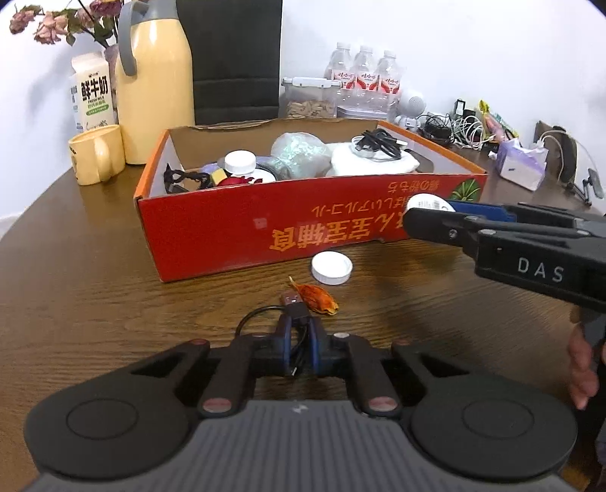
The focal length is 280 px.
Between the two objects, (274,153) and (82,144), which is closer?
(274,153)

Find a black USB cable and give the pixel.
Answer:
[297, 311]

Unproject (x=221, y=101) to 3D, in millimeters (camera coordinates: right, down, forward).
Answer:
(-163, -307, 498)

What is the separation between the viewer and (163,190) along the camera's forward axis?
22.2 cm

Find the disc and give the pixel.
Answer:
(428,203)

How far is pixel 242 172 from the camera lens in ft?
0.801

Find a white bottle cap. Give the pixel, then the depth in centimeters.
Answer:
[332,267], 20.7 centimeters

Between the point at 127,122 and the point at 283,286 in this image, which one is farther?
the point at 127,122

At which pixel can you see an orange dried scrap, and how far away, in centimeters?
(318, 301), 17.9 centimeters

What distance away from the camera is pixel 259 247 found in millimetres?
203

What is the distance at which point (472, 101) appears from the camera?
694 mm

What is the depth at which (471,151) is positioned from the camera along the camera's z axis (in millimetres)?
639

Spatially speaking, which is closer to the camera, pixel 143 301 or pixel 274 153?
pixel 143 301

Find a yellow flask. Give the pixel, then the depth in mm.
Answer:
[153, 80], 330 mm

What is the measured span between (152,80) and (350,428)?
475 mm

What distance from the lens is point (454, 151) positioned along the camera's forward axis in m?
0.619

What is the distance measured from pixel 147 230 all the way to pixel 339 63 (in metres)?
0.630

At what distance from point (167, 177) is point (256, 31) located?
40.9cm

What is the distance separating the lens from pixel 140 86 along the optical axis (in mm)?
326

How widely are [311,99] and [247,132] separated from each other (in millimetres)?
236

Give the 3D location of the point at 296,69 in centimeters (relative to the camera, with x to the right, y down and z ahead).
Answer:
(-1.2, -44.3, 57.9)

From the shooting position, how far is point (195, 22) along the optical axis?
0.388 m
